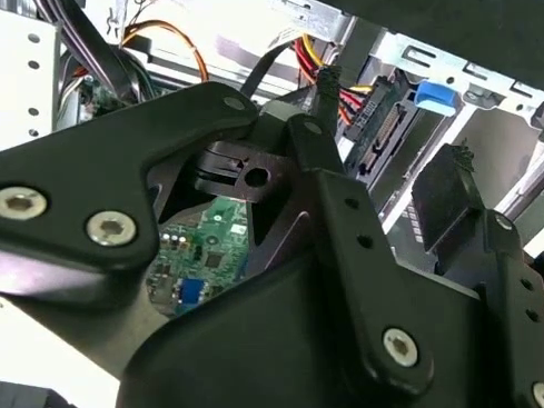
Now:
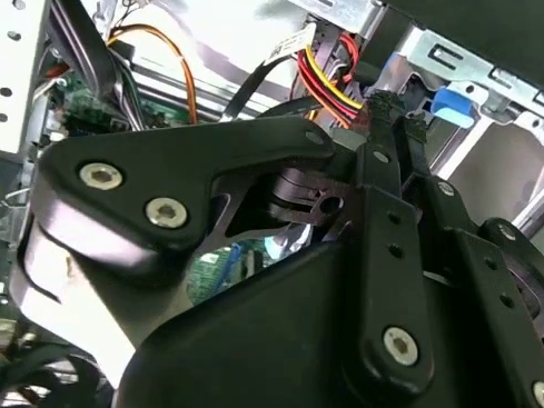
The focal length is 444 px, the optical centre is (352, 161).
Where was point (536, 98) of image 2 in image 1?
[514, 87]
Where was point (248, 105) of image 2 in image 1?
[262, 87]
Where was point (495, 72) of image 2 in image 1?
[470, 66]
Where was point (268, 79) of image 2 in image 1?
[278, 62]
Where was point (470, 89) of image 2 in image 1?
[450, 80]
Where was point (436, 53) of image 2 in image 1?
[410, 54]
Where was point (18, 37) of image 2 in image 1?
[37, 66]
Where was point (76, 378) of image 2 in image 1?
hidden
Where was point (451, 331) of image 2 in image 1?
on the gripper
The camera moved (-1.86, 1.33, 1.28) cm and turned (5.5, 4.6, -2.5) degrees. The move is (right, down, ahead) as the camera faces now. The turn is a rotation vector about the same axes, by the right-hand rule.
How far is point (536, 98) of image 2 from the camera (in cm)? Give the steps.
Same point in image 1: (514, 87)
Lens distortion: small
Corrected for the turn = (514, 87) rotated by (-5.5, -4.6, 2.5) degrees = (475, 138)
Shift in x = 475 − 536 = -61 px
Pixels from centre = 475 − 352 = 123 px
Depth = (focal length × move right − pixels from centre × move ahead) / shift = (444 × (-1.86) − 123 × 1.28) / (-61) = (-825.84 − 157.44) / (-61) = -983.28 / (-61) = 16.1 cm
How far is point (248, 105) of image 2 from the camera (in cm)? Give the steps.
Same point in image 1: (262, 87)
Lens distortion: small
Corrected for the turn = (262, 87) rotated by (-5.5, -4.6, 2.5) degrees = (228, 125)
Shift in x = 228 − 248 = -20 px
Pixels from centre = 228 − 352 = -124 px
Depth = (focal length × move right − pixels from centre × move ahead) / shift = (444 × (-1.86) − (-124) × 1.28) / (-20) = (-825.84 − (-158.72)) / (-20) = -667.12 / (-20) = 33.4 cm
